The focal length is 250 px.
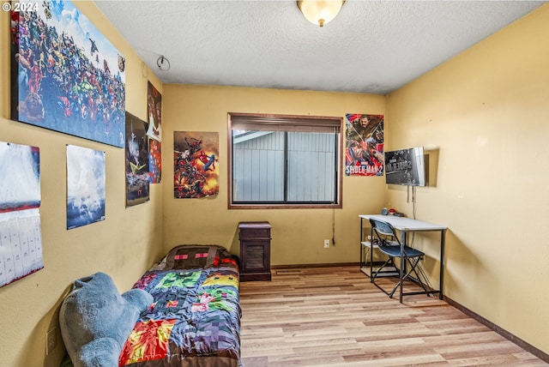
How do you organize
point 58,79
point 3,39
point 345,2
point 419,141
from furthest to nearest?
point 419,141, point 345,2, point 58,79, point 3,39

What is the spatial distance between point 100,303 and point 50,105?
122cm

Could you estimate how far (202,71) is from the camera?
3115mm

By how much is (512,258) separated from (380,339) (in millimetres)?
1306

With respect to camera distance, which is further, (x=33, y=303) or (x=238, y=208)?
(x=238, y=208)

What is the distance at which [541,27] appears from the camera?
194 centimetres

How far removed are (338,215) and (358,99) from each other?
1821 millimetres

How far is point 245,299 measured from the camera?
286 cm

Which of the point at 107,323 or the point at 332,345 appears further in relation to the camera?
the point at 332,345

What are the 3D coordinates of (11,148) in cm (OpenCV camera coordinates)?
(-122, -16, 118)

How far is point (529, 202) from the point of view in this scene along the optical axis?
2020 millimetres

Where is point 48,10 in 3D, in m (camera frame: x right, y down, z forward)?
(-1.23, -0.94, 1.38)

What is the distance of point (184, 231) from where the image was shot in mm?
3615

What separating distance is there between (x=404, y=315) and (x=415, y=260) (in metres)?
0.96

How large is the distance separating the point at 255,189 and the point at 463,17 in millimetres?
3010

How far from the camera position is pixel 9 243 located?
1.14 meters

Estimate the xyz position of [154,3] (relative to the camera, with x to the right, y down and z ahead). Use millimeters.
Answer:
(-892, -1347, 1895)

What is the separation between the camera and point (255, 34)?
2295 mm

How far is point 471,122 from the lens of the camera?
2551 mm

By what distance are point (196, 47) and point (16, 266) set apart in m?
2.24

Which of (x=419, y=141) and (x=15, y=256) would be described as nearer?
(x=15, y=256)

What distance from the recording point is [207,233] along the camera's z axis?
365 cm

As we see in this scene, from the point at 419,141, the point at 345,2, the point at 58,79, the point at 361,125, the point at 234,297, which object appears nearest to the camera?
the point at 58,79
